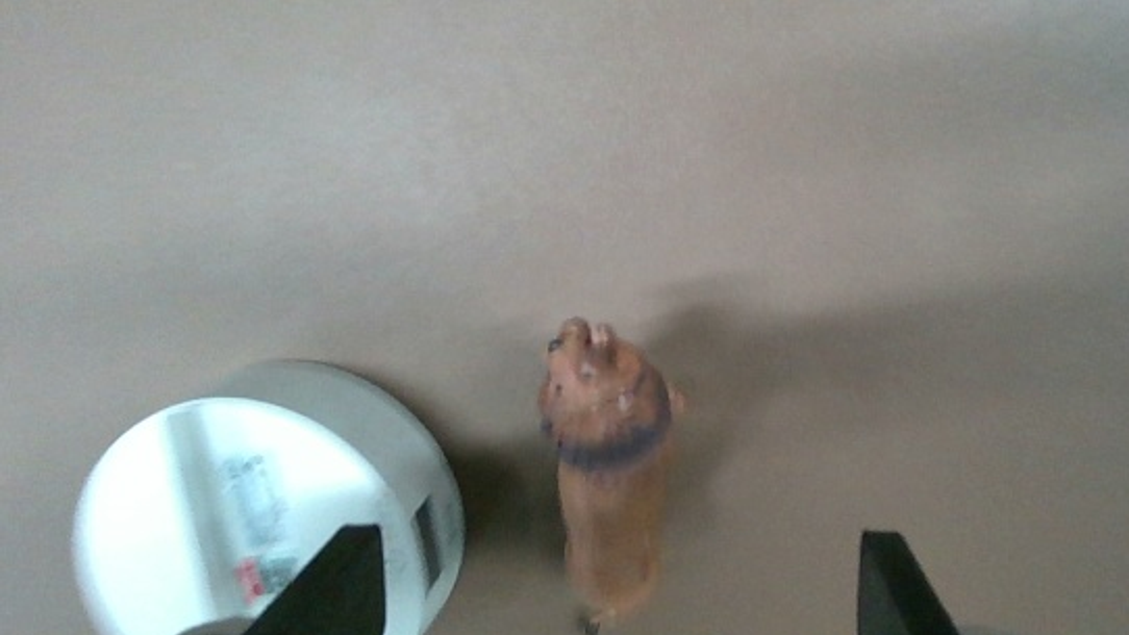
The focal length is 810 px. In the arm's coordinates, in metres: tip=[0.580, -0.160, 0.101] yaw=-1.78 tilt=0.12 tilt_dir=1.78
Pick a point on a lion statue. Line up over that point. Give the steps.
Lion statue: at (607, 469)
Spot straight below the gripper: (657, 476)
Offset right in the picture ≈ -0.011 m
Offset up in the picture ≈ 0.009 m
Picture right, in the arm's axes = (cos(yaw), sin(yaw)) = (cos(-1.78), sin(-1.78)) = (-0.208, -0.978)
Picture up, in the arm's axes = (-sin(yaw), cos(yaw)) = (0.978, -0.208)
Move = offset right × picture right + offset up × picture up = -0.011 × (-0.208, -0.978) + 0.009 × (0.978, -0.208) = (0.011, 0.009) m
Target = tip + move = (0.580, -0.160) + (0.011, 0.009) = (0.591, -0.151) m
Distance to move = √(0.011² + 0.009²) = 0.014 m
Lined up to begin with (within 0.02 m)? 0.014 < 0.02, so yes
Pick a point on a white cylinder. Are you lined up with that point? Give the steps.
White cylinder: at (261, 525)
Spot straight below the gripper: (657, 476)
Offset right in the picture ≈ -0.131 m
Offset up in the picture ≈ -0.028 m
Picture right, in the arm's axes = (cos(yaw), sin(yaw)) = (cos(-1.78), sin(-1.78)) = (-0.208, -0.978)
Picture up, in the arm's axes = (-sin(yaw), cos(yaw)) = (0.978, -0.208)
Move = offset right × picture right + offset up × picture up = -0.131 × (-0.208, -0.978) + (-0.028) × (0.978, -0.208) = (0.000, 0.134) m
Target = tip + move = (0.580, -0.160) + (0.000, 0.134) = (0.580, -0.026) m
Distance to move = √(0.000² + 0.134²) = 0.134 m
Lined up (within 0.02 m)? 0.134 ≥ 0.02, so no
